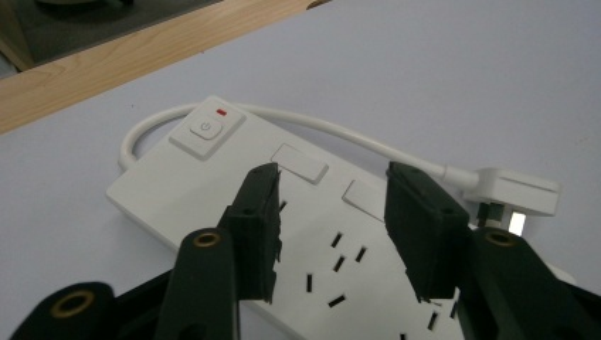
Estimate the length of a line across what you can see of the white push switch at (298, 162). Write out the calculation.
True size ≈ 2.8 cm
Edge pixels: (278, 151), (322, 175)
Size in the image = √((322 - 278)² + (175 - 151)²) = 50 px
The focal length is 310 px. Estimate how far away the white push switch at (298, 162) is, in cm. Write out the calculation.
Distance = focal length × true size / size in the image = 310 × 2.8 / 50 = 17.4 cm
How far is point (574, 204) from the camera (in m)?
0.18
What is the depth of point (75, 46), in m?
1.26
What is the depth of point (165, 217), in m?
0.15
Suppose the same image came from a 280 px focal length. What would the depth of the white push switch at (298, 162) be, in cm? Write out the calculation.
Distance = focal length × true size / size in the image = 280 × 2.8 / 50 = 15.7 cm
